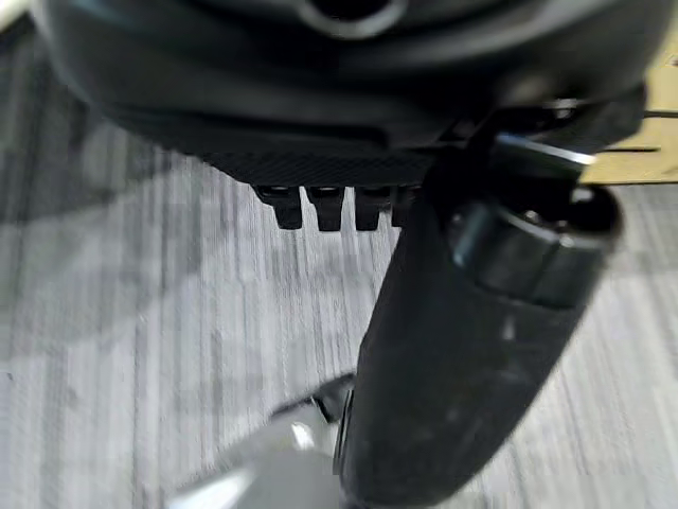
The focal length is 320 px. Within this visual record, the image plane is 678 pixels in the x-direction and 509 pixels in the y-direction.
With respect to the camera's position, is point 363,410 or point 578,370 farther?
point 578,370

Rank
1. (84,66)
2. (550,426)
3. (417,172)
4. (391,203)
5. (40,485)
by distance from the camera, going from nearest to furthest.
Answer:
(84,66), (417,172), (391,203), (40,485), (550,426)

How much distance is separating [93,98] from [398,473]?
10.1cm

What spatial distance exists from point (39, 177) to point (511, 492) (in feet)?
3.439

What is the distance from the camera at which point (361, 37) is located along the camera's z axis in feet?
0.136

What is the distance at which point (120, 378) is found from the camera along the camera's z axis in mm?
539

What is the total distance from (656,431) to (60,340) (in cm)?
112.3

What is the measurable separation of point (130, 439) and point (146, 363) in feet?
0.390

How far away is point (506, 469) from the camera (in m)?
0.581

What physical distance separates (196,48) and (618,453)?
2.850ft

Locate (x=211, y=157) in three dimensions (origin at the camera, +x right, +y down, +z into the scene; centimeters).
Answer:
(-3.1, -2.3, 6.8)

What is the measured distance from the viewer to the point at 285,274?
0.626m

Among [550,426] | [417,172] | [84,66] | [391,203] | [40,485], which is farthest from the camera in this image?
[550,426]

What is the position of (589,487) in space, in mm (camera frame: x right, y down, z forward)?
(432, 408, 591)

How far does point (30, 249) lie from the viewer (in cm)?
56.9

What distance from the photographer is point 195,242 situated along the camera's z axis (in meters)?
0.620

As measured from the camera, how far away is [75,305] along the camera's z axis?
55.7cm

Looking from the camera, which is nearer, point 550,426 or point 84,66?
point 84,66

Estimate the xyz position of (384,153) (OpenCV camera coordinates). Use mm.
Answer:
(6, -23, 66)

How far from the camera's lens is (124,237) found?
0.602m

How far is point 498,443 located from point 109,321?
0.674 metres

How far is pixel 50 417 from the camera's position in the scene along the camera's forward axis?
0.507 metres
